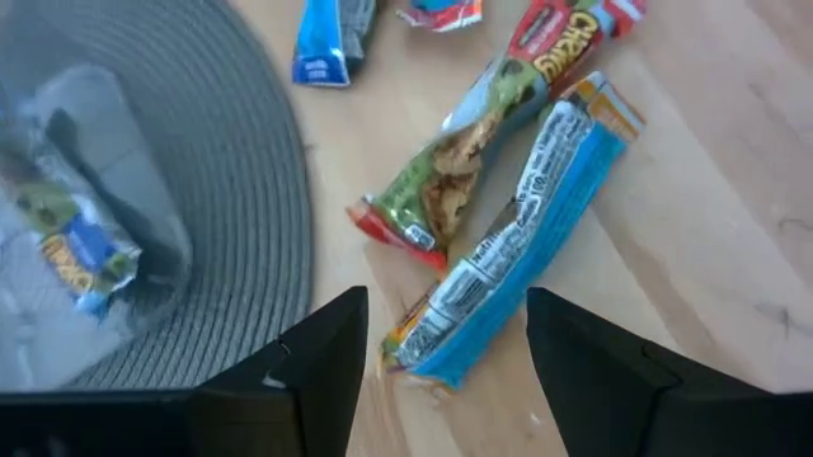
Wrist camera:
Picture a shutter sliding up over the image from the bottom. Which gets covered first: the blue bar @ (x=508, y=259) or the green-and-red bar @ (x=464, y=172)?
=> the blue bar
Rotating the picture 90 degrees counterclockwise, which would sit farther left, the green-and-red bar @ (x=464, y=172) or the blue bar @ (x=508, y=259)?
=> the green-and-red bar
